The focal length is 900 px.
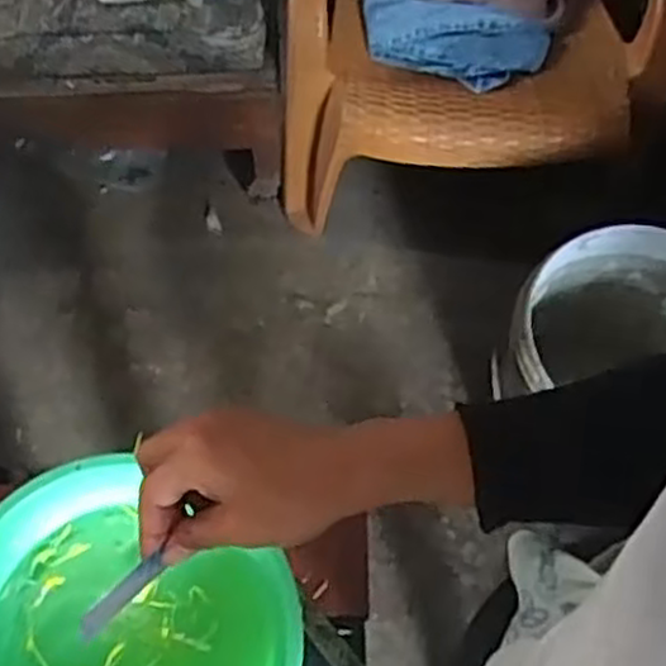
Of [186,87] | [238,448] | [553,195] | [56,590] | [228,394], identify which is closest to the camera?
[238,448]

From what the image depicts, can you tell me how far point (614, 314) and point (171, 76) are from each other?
75.1 centimetres

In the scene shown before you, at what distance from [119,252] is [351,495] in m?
1.17

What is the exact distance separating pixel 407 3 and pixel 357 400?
629 millimetres

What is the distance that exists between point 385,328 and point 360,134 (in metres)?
0.34

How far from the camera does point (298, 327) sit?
4.906 ft

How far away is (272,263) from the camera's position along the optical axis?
1.53 metres

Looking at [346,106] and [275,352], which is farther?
[275,352]

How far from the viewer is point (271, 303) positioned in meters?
1.51

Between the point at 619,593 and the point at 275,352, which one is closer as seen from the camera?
the point at 619,593

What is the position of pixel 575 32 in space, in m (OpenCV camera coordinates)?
(0.374, -0.467, 1.402)

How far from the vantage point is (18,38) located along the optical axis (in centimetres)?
125.5

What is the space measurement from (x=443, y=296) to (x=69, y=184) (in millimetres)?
689

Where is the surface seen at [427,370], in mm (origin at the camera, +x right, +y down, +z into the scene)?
(150, 58, 1473)

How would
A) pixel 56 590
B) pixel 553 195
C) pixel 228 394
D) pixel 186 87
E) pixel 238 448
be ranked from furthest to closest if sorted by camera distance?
pixel 553 195
pixel 228 394
pixel 186 87
pixel 56 590
pixel 238 448

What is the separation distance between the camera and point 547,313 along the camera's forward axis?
4.602 feet

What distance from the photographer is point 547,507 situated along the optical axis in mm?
473

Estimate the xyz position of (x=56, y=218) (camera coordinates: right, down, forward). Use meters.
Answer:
(-0.499, -0.207, 1.589)

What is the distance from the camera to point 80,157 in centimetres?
154.5

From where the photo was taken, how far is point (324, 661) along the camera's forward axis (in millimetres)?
650

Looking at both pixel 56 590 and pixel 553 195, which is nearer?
pixel 56 590

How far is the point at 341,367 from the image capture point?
1.46m

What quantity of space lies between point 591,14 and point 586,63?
8.6cm
